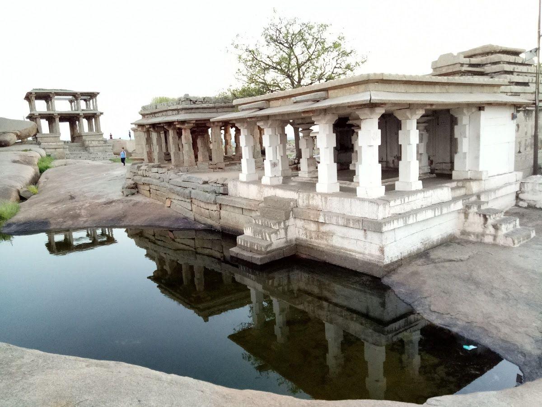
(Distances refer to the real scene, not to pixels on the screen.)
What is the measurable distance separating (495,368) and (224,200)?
23.8 feet

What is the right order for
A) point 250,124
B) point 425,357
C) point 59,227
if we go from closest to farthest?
1. point 425,357
2. point 250,124
3. point 59,227

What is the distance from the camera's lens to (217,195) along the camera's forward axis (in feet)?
34.8

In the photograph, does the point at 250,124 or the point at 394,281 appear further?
the point at 250,124

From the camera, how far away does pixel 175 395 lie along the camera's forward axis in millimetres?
2885

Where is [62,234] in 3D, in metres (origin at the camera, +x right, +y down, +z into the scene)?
(-6.30, 0.92, 11.86)

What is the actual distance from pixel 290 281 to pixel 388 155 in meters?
5.53

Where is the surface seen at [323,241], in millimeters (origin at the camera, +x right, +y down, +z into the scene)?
(1004, 728, 7484)

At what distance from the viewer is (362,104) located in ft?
20.7

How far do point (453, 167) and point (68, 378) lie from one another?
9322mm

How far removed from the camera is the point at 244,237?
8.17 m

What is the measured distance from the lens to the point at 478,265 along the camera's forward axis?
6164 millimetres

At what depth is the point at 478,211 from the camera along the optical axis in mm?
7258

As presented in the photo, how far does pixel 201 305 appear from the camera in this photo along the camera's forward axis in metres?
6.76

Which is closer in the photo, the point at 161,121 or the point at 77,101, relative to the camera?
the point at 161,121

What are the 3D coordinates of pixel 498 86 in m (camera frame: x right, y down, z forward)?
(5.00, -2.57, 8.62)

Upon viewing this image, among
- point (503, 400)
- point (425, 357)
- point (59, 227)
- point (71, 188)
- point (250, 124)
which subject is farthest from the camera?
point (71, 188)

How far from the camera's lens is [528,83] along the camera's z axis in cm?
993

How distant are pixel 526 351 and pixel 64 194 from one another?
14459 mm

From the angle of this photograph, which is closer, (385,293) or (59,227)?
(385,293)

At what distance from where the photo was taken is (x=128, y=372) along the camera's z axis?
10.5ft

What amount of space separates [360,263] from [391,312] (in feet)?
4.10

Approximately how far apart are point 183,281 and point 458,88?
6.71m
